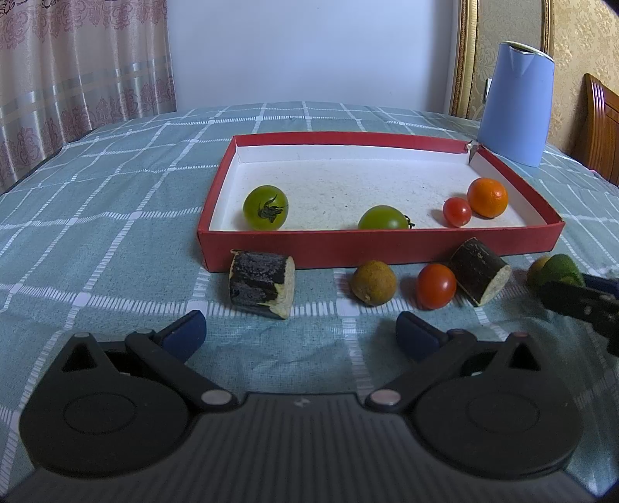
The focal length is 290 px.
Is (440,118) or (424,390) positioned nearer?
(424,390)

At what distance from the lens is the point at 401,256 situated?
0.18 metres

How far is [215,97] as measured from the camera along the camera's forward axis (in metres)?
1.09

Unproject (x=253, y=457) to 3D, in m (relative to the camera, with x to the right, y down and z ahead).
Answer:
(-0.009, 0.039, 0.042)

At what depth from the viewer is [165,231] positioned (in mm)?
212

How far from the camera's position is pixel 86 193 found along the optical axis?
0.27m

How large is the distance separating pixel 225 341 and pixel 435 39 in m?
1.14

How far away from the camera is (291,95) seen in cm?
103.3

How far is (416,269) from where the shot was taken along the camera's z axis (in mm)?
181

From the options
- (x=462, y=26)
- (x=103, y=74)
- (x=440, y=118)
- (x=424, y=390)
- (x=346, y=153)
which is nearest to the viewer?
(x=424, y=390)

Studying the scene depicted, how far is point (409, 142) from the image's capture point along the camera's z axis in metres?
0.31

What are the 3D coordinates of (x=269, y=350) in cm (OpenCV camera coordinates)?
(-1.6, 5.2, 13.4)

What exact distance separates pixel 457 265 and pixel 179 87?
1.34 meters

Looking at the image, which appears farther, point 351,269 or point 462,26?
point 462,26

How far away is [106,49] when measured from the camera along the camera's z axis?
68.6cm

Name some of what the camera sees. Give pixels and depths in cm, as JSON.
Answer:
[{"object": "checked cloth", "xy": [97, 232], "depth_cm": 20.9}]

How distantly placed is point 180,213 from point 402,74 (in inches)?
39.99

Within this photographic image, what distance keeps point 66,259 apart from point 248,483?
0.782 ft
